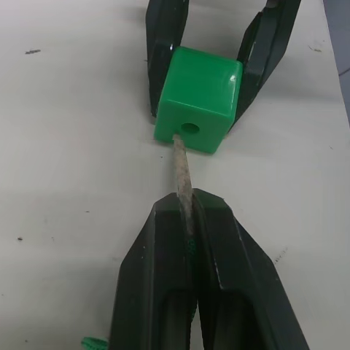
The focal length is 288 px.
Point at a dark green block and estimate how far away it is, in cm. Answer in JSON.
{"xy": [198, 98], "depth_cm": 11.1}
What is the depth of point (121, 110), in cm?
13.6
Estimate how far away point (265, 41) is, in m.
0.117
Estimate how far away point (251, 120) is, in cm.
14.0
